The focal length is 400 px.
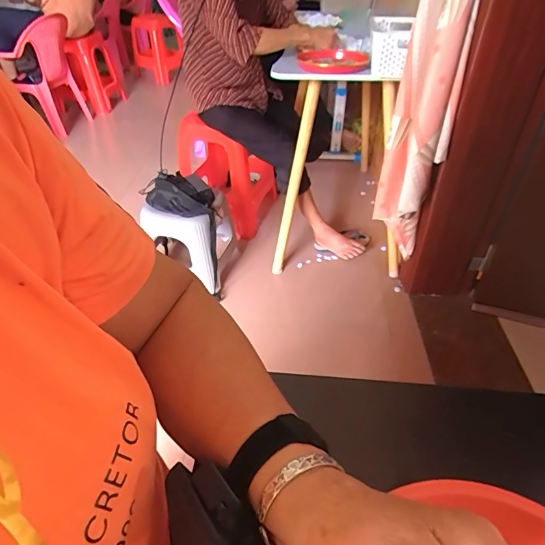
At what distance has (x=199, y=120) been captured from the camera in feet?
4.965

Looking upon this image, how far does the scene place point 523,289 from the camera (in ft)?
4.928

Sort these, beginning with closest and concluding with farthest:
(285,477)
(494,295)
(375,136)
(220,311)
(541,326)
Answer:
(285,477) → (220,311) → (541,326) → (494,295) → (375,136)

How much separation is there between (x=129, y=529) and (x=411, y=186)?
1.169m

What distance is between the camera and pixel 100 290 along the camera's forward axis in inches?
9.53

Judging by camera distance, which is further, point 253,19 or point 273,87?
point 273,87

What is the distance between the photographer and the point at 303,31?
1246mm

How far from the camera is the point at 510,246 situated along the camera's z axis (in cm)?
147.7

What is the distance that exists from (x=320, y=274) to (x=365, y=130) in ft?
3.626

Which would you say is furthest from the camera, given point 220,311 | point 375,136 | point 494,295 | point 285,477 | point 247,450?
point 375,136

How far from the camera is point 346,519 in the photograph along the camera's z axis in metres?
0.175

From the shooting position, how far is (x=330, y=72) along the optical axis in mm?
1203

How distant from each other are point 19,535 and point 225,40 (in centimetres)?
133.6

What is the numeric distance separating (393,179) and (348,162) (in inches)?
46.63

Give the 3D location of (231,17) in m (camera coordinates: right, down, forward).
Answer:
(-0.121, -0.747, 1.178)

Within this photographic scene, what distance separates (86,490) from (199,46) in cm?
140.6

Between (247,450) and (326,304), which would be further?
(326,304)

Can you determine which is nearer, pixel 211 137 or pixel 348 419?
pixel 348 419

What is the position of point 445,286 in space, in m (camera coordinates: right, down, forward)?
(0.722, 0.058, 1.673)

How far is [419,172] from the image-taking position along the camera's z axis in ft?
3.831

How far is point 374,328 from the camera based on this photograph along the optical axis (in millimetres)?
1493

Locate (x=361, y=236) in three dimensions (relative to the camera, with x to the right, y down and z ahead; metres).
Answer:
(0.390, -0.159, 1.766)

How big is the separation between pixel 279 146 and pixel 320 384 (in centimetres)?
126.3
